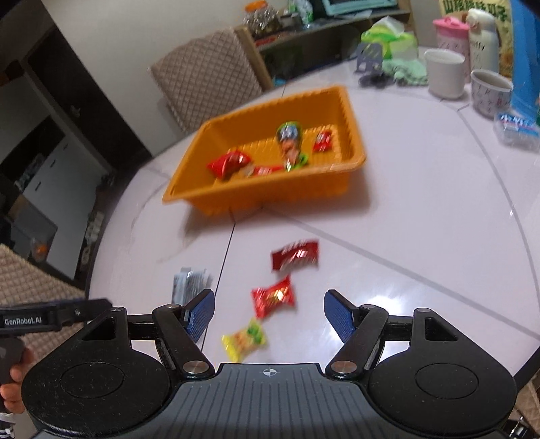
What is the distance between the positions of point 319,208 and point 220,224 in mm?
146

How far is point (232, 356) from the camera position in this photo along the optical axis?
238mm

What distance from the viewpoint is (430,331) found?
0.073 m

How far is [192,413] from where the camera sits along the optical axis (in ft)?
0.133

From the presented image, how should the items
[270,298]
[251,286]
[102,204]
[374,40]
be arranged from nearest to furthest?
[270,298] < [251,286] < [374,40] < [102,204]

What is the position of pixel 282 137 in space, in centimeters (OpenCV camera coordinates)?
(2.0, -16.1, 40.2)

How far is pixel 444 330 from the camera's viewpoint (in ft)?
0.222

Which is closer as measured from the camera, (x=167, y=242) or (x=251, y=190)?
(x=251, y=190)

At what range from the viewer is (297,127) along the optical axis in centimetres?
40.4

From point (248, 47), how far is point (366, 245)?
1025 mm

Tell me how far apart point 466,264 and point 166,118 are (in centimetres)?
152.0

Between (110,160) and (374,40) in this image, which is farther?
(110,160)

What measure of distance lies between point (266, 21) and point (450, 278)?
1.241 meters

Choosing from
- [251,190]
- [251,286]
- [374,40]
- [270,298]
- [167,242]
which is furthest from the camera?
[374,40]

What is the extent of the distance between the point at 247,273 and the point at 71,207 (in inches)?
101.37

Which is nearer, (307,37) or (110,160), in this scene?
(307,37)

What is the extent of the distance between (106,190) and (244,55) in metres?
2.326

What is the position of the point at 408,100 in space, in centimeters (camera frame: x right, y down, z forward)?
(26.6, -25.5, 38.2)

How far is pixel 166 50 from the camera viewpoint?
978 mm

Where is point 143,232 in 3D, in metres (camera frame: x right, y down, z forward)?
(-0.242, -0.002, 0.437)

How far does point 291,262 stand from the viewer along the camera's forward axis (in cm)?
27.7

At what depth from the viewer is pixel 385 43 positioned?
43.3 centimetres

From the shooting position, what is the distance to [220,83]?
1.023 meters
